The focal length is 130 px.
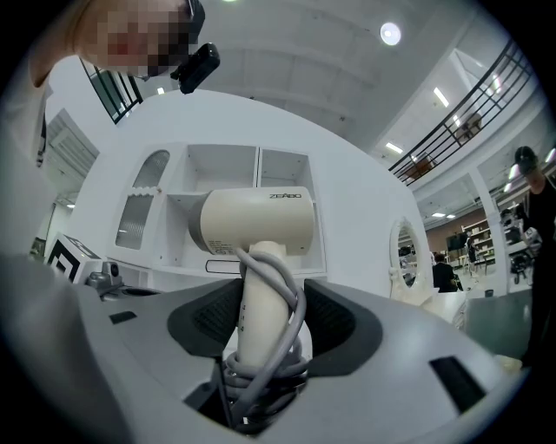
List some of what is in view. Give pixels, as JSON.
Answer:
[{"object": "grey cord", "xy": [290, 336]}]

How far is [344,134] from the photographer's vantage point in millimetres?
4327

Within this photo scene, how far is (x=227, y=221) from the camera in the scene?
10.2 cm

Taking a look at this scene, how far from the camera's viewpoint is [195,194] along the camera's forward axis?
50.6 centimetres

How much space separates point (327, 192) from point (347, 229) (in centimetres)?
30.0

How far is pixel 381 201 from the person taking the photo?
1.038 m

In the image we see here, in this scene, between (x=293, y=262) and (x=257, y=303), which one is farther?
(x=293, y=262)

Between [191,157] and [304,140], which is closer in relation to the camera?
[191,157]

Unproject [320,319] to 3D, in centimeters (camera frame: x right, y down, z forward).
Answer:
(2.7, 6.4, 6.9)

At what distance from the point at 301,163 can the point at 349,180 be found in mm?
558

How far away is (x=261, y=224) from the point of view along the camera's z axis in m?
0.100

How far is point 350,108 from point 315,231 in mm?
5181

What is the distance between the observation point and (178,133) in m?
0.884

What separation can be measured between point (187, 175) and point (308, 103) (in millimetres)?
4727

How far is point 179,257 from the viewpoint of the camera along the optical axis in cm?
58.6

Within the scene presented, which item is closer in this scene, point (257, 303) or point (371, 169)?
point (257, 303)

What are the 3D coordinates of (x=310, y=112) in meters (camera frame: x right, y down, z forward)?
(1.158, -3.631, 3.681)

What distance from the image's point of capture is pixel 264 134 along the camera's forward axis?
1.034 metres
